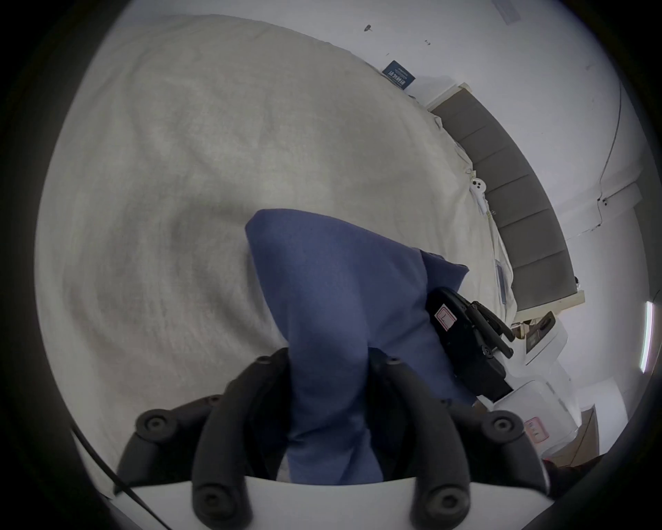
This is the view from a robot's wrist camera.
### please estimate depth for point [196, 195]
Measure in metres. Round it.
0.10 m

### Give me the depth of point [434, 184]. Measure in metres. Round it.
0.32 m

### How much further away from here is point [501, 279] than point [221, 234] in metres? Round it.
0.40 m

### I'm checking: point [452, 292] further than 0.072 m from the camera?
yes

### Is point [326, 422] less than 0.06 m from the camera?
no

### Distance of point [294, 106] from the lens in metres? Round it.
0.17 m

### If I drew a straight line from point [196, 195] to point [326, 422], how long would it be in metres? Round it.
0.15 m

